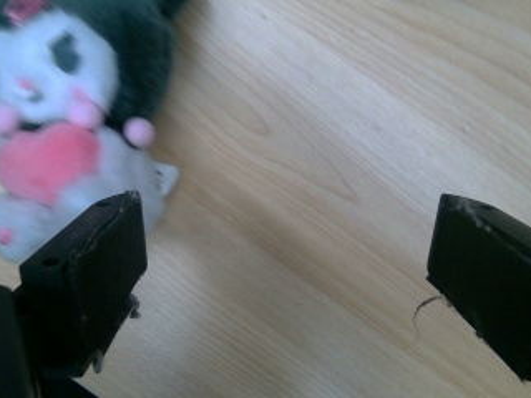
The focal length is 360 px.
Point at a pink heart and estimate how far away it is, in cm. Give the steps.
Position in the image: (43, 160)
Edge pixels: (7, 189), (83, 129)
Size in the image = sqrt((83 - 7)^2 + (189 - 129)^2) = 97 px
Real size: about 2.9 cm
Depth = focal length * real size / size in the image = 360 * 2.9 / 97 = 10.8 cm
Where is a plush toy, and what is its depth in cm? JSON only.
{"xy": [65, 60], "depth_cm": 11.0}
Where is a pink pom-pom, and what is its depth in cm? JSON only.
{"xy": [138, 130], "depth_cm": 12.4}
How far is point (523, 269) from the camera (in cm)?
6.6
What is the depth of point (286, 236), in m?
0.157
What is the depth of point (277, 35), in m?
0.161
